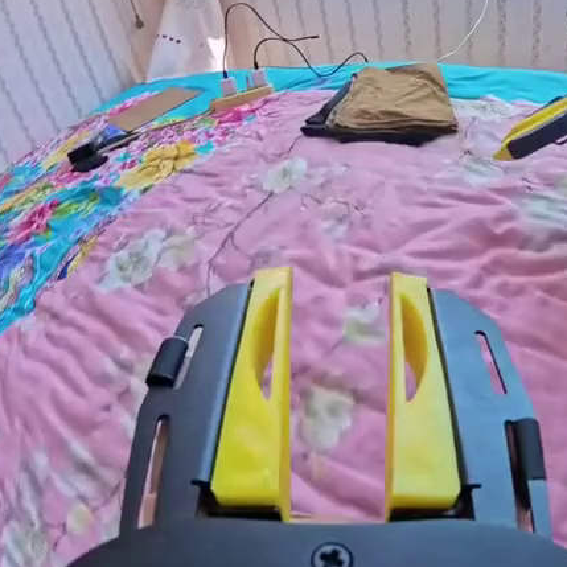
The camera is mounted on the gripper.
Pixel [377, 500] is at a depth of 0.24 meters.
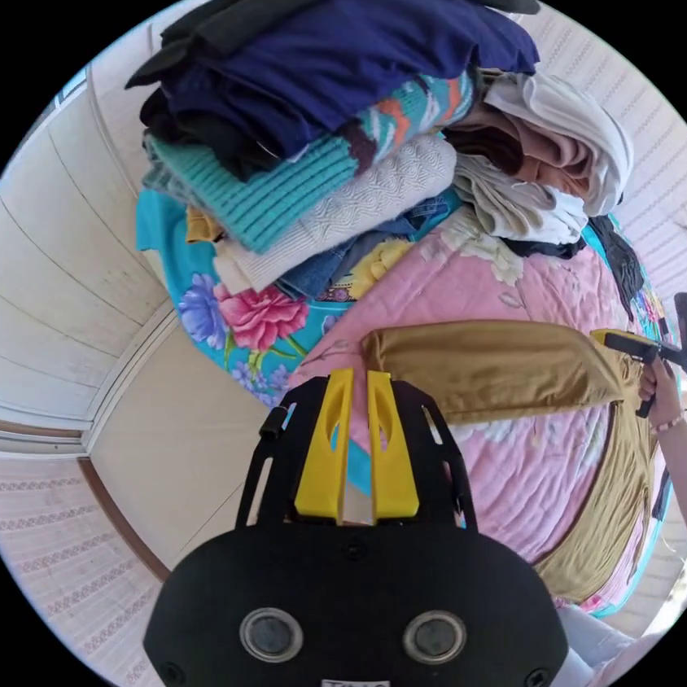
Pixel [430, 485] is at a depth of 0.06 meters.
